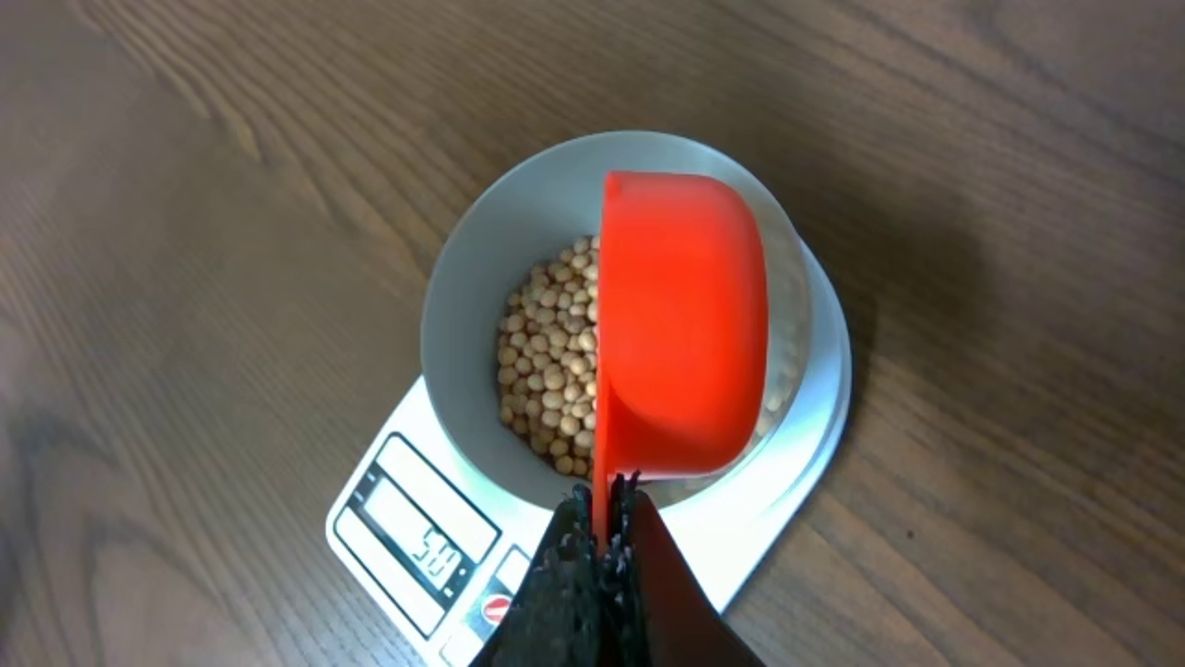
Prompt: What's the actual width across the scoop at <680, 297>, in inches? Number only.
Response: 1.1

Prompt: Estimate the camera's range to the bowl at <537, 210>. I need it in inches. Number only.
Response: 8.4

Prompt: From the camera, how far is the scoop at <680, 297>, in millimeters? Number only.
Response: 98

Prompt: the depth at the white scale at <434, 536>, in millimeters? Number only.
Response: 245

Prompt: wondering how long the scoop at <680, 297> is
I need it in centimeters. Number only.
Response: 5.5

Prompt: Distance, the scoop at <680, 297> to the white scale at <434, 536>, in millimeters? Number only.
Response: 189

